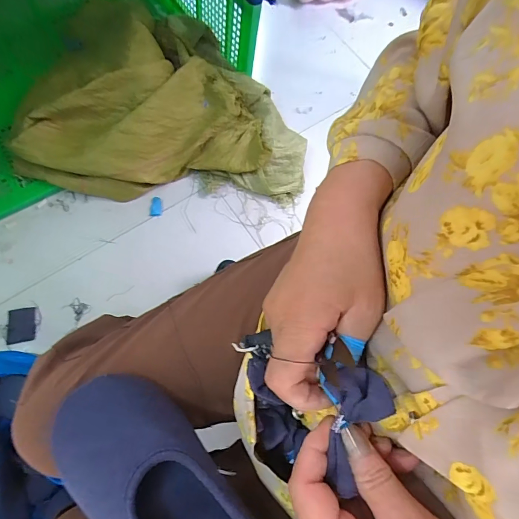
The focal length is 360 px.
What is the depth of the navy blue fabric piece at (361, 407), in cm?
21.0
